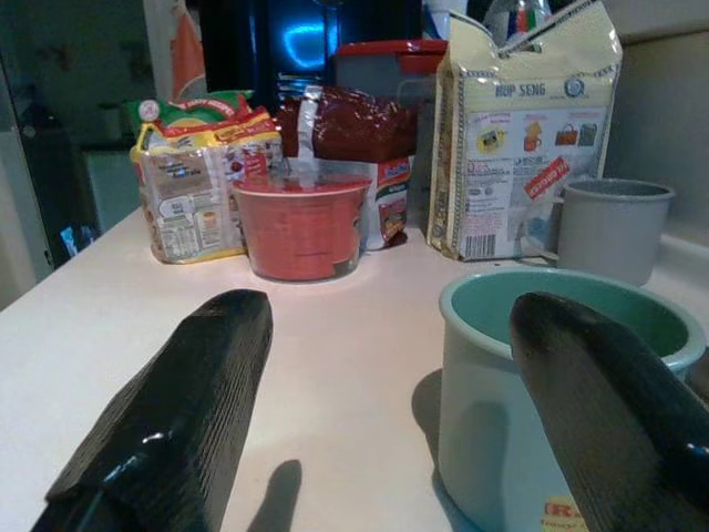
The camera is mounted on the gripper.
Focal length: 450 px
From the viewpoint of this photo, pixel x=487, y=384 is 14.6 centimetres away.
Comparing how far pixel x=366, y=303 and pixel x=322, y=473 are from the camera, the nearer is pixel x=322, y=473.
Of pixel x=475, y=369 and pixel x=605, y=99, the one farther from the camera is pixel x=605, y=99.
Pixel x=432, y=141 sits 51.4 centimetres from the camera.
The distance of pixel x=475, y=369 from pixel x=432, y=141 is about 40.6 centimetres.
